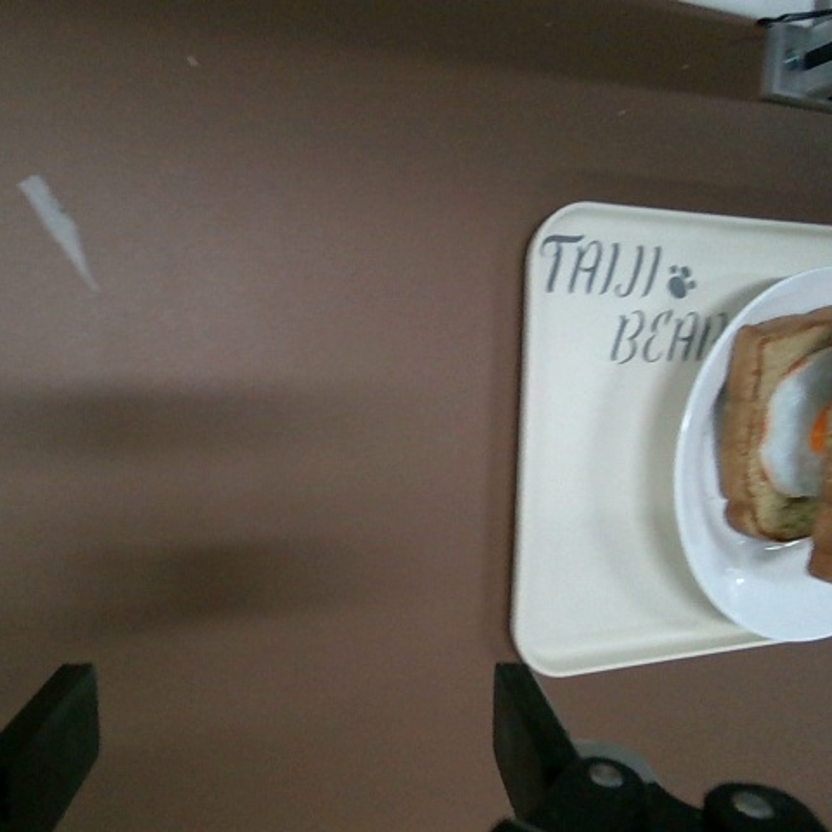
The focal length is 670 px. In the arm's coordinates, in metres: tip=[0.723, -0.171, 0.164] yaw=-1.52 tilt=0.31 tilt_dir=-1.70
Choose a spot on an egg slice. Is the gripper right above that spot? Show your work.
Egg slice: pixel (786, 442)
Going straight down, the gripper lands at: (214, 507)
Gap right in the image: about 0.319 m
Gap up in the image: about 0.016 m
Image right, in the arm's axes = (cos(yaw), sin(yaw)) = (cos(-1.52), sin(-1.52)) = (0.051, -0.999)
Image up, in the arm's axes = (-sin(yaw), cos(yaw)) = (0.999, 0.051)
Move = gap right * image right + gap up * image up = 0.319 * (0.051, -0.999) + 0.016 * (0.999, 0.051) = (0.032, -0.318) m
Target = tip + move = (0.723, -0.171) + (0.032, -0.318) = (0.755, -0.489) m
Length of the move = sqrt(0.032^2 + (-0.318)^2) = 0.320 m
Lined up (within 0.02 m)? 0.320 >= 0.02, so no
